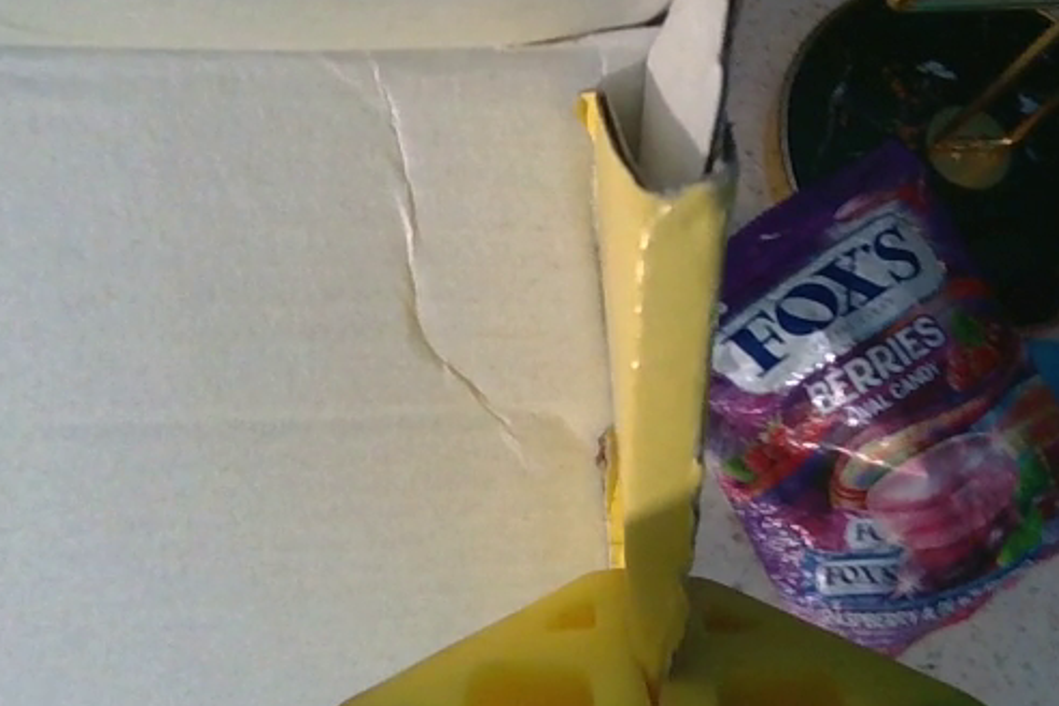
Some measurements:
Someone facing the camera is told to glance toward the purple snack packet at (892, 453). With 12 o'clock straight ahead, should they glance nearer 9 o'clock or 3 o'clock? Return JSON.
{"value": "9 o'clock"}
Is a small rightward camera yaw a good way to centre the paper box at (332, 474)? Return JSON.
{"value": "no"}
